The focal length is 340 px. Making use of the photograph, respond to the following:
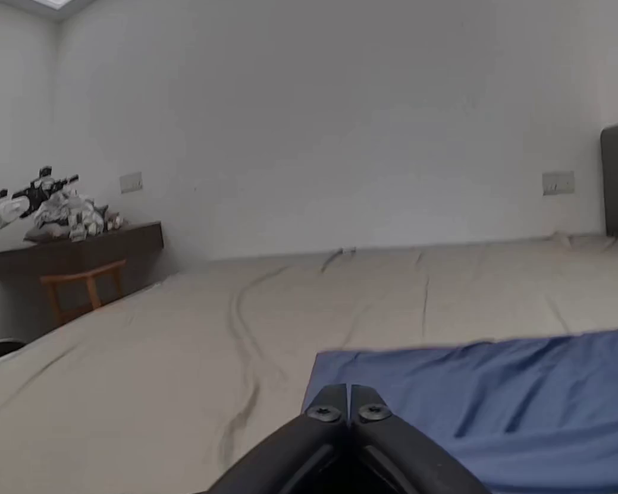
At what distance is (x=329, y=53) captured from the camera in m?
1.377

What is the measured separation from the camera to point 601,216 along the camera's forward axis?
119.3 cm

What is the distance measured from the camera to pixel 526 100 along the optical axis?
120.3cm

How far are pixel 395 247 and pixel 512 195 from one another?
1.919 ft

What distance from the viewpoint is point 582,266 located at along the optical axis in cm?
80.2

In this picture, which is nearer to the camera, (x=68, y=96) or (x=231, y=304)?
(x=231, y=304)

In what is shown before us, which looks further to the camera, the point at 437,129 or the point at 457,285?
the point at 437,129

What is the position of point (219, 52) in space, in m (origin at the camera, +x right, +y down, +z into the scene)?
(-0.474, -0.966, 1.494)

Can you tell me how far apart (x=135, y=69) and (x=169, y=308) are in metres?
1.478

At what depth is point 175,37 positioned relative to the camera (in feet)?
5.038

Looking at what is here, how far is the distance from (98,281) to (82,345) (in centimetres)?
87.4

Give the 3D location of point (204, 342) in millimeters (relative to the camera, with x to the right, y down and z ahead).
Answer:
(-233, 208, 710)

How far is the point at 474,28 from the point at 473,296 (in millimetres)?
1249

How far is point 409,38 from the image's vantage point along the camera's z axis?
128.1cm

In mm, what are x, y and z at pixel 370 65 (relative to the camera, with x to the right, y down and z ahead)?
(258, -808, 1346)

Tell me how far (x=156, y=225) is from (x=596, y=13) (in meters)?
2.455

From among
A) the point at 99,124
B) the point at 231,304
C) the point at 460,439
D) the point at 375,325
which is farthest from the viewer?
the point at 99,124

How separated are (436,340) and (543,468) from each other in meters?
0.345

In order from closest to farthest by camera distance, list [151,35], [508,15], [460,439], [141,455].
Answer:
[460,439], [141,455], [508,15], [151,35]

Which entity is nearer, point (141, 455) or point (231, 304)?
point (141, 455)

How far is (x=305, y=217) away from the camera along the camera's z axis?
5.050 feet

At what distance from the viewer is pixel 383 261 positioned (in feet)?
4.083

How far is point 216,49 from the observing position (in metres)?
1.496
